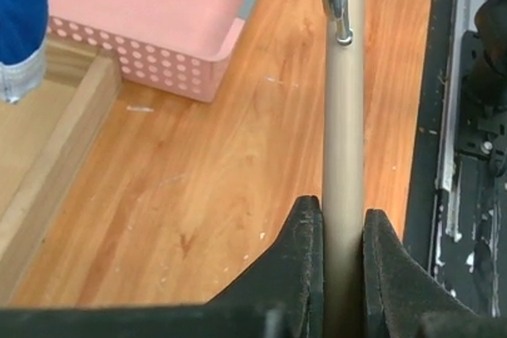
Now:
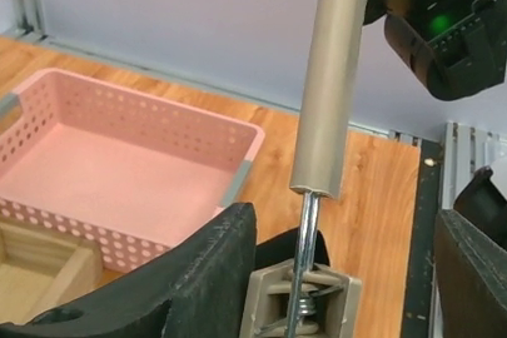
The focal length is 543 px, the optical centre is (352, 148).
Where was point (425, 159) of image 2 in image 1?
out of view
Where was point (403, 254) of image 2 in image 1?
[417, 72]
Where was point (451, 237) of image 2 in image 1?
on the gripper
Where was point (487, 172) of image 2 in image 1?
out of view
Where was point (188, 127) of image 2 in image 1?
out of view
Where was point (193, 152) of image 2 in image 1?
out of view
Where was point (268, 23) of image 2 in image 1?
out of view
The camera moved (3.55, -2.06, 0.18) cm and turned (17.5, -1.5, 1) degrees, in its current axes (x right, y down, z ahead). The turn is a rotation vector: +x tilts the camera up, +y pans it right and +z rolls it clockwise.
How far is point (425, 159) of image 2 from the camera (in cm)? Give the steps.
In image 1: out of view, so can't triangulate
Depth by eye ≈ 84.6 cm
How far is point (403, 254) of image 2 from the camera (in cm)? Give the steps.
In image 1: (417, 72)
Lens distortion: small
With the camera's turn undone = (417, 72) rotated by (-17.5, 1.5, -1) degrees = (432, 238)
Disparity in x = 432 - 403 = 29 px
Pixels from centre = 432 - 352 = 80 px
Depth = (focal length * move right - pixels from centre * move ahead) / disparity = (543 * 3.55 - 80 * 0.18) / 29 = (1927.65 - 14.4) / 29 = 1913.25 / 29 = 66.0 cm
